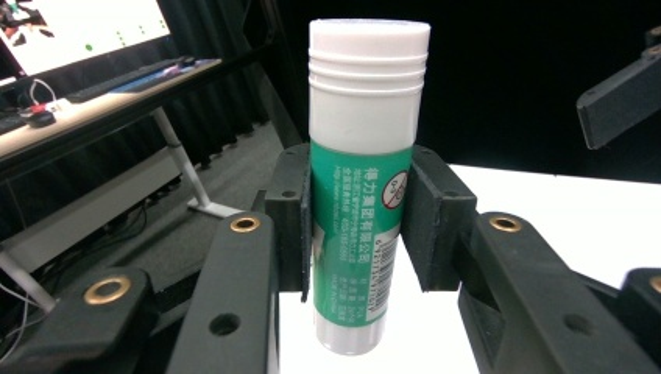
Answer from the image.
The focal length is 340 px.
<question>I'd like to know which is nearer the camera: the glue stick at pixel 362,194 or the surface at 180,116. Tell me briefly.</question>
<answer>Pretty sure it's the glue stick at pixel 362,194.</answer>
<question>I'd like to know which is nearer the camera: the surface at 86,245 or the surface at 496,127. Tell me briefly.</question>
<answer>Pretty sure it's the surface at 496,127.</answer>
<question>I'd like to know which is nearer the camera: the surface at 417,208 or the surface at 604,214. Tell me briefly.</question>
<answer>Pretty sure it's the surface at 417,208.</answer>
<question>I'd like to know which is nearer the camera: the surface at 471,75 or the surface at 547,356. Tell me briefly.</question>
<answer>Pretty sure it's the surface at 547,356.</answer>
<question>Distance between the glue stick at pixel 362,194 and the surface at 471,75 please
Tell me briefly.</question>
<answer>It comes to 89.4 cm.</answer>
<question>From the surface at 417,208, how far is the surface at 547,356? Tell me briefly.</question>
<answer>Somewhere around 4.9 cm.</answer>
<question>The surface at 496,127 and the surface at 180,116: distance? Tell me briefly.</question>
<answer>Roughly 180.8 cm.</answer>
